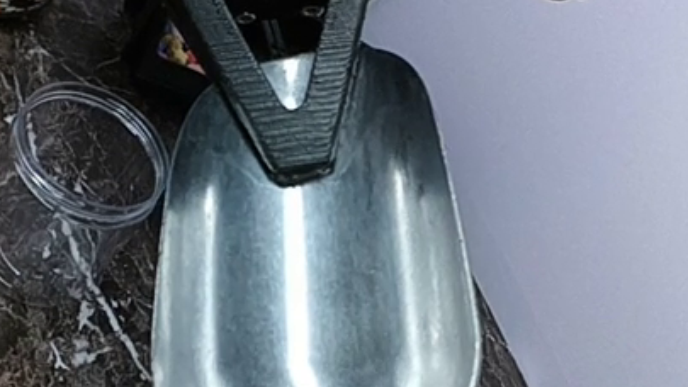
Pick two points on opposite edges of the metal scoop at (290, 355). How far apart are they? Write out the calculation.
Actual size ≈ 6.0 cm
Opposite edges: (155, 386), (475, 315)
Size in the image = sqrt((475 - 155)^2 + (386 - 315)^2) = 328 px
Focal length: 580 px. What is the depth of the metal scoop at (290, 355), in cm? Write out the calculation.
Depth = focal length * actual size / size in the image = 580 * 6.0 / 328 = 10.6 cm
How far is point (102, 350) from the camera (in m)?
0.32
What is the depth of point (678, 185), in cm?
55.7
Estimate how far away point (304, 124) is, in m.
0.14
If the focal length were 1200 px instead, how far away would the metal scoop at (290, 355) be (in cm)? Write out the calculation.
Depth = focal length * actual size / size in the image = 1200 * 6.0 / 328 = 22.0 cm
